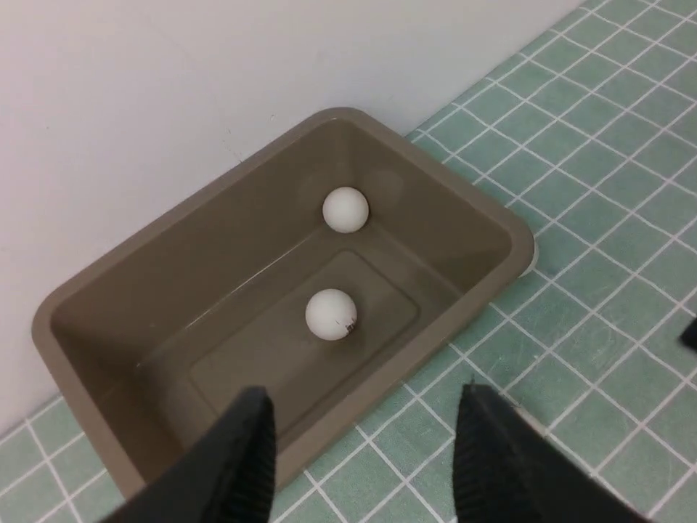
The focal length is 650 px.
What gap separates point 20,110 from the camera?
389mm

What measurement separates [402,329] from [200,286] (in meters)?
0.17

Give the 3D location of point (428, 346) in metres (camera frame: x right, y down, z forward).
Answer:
(0.050, 0.052, 0.404)

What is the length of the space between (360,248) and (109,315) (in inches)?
8.37

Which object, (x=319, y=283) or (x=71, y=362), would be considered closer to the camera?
(x=71, y=362)

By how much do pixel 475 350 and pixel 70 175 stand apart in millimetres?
314

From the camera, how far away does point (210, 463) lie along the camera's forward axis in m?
0.09

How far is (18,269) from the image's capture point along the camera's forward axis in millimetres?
455

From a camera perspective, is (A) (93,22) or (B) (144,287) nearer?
(A) (93,22)

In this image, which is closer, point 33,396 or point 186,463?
point 186,463

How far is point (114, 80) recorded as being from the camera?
1.371ft

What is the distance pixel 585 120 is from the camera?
25.47 inches

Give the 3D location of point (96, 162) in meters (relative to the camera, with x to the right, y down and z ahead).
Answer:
(-0.170, -0.067, 0.446)

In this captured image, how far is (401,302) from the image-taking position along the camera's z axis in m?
0.53

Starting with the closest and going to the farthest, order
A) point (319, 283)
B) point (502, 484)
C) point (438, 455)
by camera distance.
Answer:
point (502, 484) → point (438, 455) → point (319, 283)

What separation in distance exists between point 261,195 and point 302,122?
0.07 m

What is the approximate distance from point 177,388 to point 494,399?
0.44 metres

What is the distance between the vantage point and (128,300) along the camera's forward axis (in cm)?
49.4

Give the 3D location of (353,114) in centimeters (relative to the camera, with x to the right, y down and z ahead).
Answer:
(0.4, -12.2, 54.7)

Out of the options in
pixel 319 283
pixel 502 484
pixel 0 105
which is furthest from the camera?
pixel 319 283

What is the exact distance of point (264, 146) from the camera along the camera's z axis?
0.54 metres

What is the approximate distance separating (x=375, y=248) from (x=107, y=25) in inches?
10.89

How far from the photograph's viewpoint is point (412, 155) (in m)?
0.51
